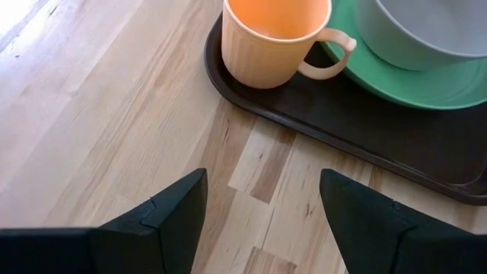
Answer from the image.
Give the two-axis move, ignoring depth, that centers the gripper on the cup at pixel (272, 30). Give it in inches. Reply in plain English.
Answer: The gripper is lined up with the cup at pixel (272, 30) once it moves 0.7 inches right and 3.0 inches up.
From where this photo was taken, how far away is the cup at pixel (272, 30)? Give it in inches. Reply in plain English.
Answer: In camera coordinates, the cup at pixel (272, 30) has a depth of 10.5 inches.
